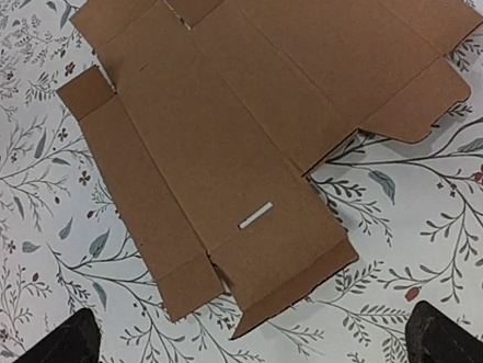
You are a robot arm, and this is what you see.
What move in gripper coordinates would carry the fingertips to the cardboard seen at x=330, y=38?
2.6 inches right, 1.5 inches up, 9.1 inches forward.
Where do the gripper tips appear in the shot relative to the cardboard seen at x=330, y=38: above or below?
Below.
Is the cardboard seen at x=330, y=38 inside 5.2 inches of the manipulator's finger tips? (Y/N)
N.
